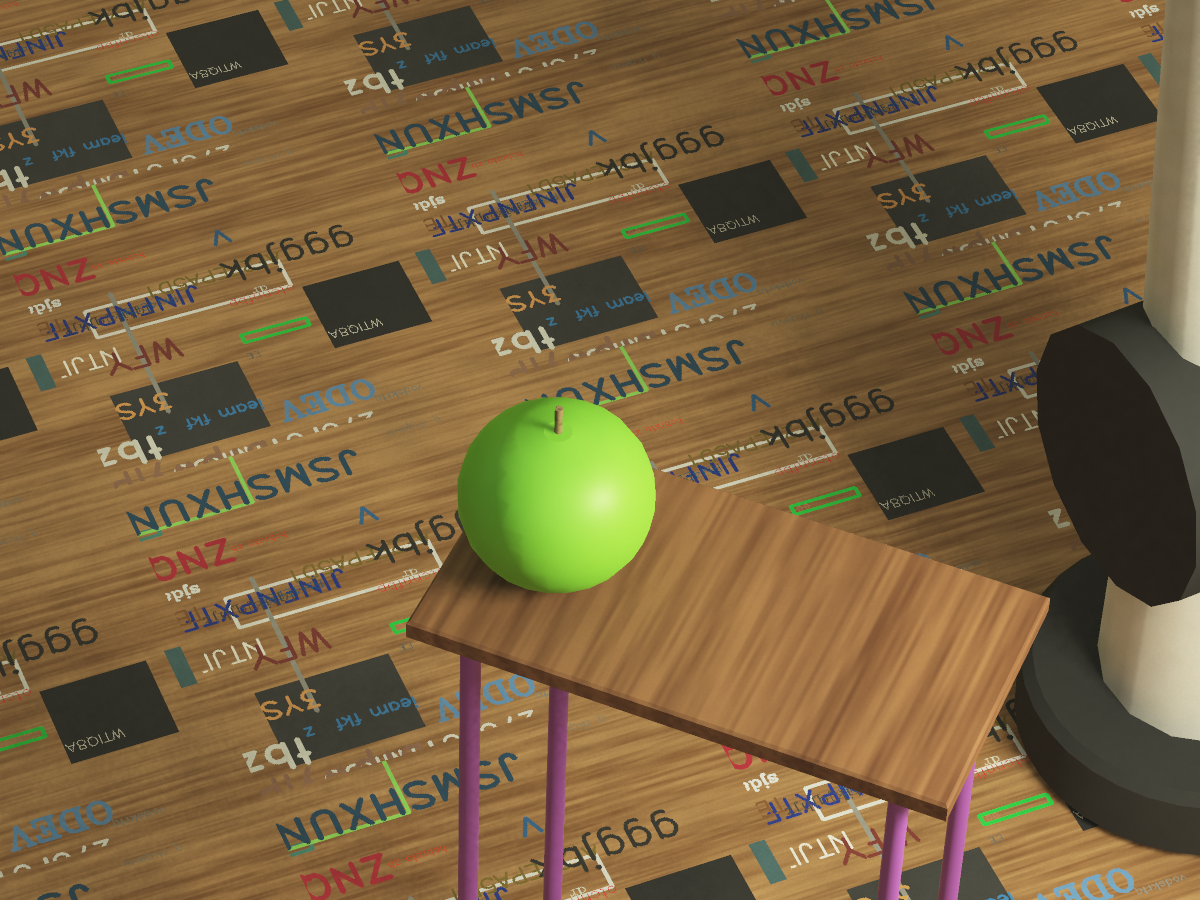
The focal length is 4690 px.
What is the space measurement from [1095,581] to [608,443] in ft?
1.317

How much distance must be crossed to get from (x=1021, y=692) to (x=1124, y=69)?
0.387 metres

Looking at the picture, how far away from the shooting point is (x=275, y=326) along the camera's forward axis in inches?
75.88

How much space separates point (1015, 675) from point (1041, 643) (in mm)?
314

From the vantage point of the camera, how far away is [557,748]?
5.287 feet

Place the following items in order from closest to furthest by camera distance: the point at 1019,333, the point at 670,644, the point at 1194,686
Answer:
the point at 670,644 < the point at 1194,686 < the point at 1019,333

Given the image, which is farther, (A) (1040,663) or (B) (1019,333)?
(B) (1019,333)

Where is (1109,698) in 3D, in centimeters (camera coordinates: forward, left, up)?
(175.4, -19.0, -9.3)

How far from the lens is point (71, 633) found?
1.809 metres

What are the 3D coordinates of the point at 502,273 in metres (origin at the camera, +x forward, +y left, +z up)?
(1.953, 0.041, 0.073)

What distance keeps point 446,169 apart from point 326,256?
0.073 metres

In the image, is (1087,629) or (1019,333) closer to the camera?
(1087,629)

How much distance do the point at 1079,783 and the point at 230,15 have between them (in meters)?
0.560

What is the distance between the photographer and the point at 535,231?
1971 mm

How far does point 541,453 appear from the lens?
1.437 metres

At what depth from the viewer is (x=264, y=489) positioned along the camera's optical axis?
6.116ft

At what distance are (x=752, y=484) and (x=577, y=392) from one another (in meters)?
0.086

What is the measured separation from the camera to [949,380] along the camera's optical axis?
191.7 cm

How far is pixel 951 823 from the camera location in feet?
5.096

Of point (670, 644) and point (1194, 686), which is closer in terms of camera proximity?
point (670, 644)

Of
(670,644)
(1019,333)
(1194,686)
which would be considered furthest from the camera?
(1019,333)

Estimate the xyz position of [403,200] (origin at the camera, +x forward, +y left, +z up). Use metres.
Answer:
(1.981, 0.083, 0.105)

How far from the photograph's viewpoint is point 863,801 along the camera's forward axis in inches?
69.37
